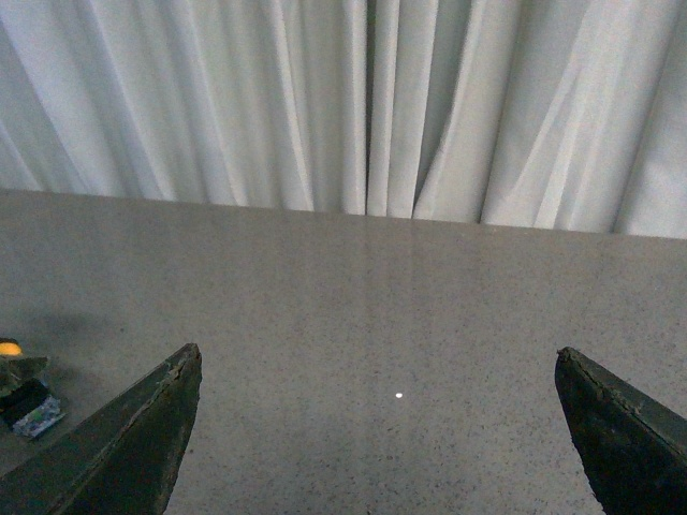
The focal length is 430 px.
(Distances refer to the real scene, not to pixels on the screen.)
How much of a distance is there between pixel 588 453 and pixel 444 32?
536 mm

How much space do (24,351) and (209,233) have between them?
11.15 inches

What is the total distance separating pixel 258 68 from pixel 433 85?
25.3 centimetres

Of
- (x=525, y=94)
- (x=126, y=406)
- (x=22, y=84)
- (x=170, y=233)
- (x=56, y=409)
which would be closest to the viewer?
(x=126, y=406)

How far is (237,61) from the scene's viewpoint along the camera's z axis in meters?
0.62

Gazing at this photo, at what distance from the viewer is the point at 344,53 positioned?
550 millimetres

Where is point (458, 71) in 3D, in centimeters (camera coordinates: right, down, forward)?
(14.2, -23.6, 52.3)

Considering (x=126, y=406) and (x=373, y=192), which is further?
(x=373, y=192)

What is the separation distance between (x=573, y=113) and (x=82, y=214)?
763 millimetres

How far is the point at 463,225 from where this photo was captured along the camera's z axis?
2.113 ft

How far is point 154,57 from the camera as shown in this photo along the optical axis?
64.4 centimetres

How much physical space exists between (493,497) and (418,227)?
0.41 metres

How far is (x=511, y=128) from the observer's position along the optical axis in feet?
1.81

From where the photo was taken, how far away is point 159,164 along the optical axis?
2.422 ft

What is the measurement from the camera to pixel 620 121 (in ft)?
1.77

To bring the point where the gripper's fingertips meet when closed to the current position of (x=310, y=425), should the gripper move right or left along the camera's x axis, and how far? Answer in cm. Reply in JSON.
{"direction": "left", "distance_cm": 3.5}

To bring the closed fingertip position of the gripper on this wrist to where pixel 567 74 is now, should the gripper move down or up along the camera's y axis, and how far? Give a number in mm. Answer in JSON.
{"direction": "up", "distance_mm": 238}

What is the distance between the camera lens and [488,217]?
0.64 m

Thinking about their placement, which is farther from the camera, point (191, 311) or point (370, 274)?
point (370, 274)

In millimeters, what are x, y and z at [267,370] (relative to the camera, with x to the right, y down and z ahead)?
(-73, 103, 408)

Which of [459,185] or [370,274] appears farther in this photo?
[459,185]

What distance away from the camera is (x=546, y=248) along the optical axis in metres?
0.58

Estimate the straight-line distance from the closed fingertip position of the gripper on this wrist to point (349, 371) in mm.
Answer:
314

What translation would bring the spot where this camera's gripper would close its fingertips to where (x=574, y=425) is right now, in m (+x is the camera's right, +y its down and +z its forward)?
(0.042, 0.013, -0.009)

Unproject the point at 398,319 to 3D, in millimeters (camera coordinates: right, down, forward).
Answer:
(60, 62, 468)

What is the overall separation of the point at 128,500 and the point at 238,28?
0.65 meters

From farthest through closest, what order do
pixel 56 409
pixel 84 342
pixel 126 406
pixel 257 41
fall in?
pixel 257 41, pixel 84 342, pixel 56 409, pixel 126 406
